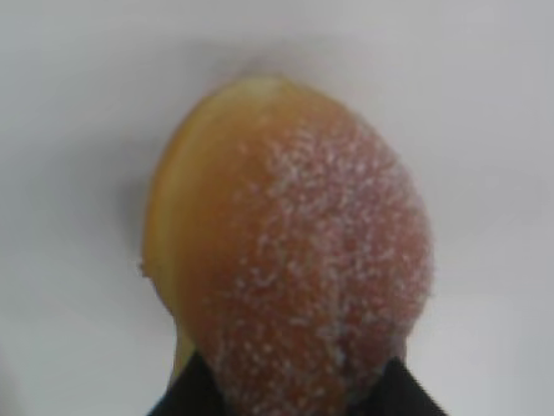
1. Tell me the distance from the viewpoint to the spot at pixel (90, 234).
Around 160 mm.
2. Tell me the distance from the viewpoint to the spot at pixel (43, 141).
Around 147 mm.
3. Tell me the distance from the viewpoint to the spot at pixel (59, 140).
Around 147 mm.
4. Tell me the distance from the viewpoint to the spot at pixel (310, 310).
Around 84 mm.
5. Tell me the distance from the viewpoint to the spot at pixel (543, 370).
Around 193 mm.
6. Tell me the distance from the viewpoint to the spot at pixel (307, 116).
Around 99 mm.
